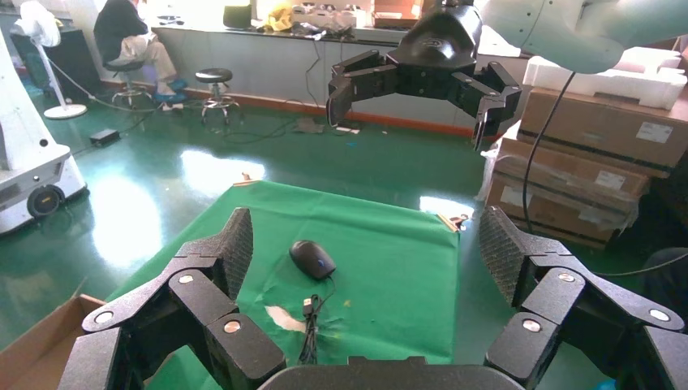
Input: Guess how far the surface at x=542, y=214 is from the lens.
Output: 5.5 feet.
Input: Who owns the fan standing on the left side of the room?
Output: The photo doesn't show who owns it, so I can't tell.
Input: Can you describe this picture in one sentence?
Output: A robot gripper's open jaws frame a green cloth with a black computer mouse on it, in a workshop-like room with a shiny green floor, stools, cardboard boxes and another robotic gripper.
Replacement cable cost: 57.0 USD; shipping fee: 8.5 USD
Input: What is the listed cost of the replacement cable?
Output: 57.0 USD
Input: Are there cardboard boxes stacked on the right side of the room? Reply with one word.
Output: Yes
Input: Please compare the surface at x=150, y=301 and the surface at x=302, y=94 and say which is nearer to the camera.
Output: The surface at x=150, y=301.
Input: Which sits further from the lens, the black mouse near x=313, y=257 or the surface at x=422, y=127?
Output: The surface at x=422, y=127.
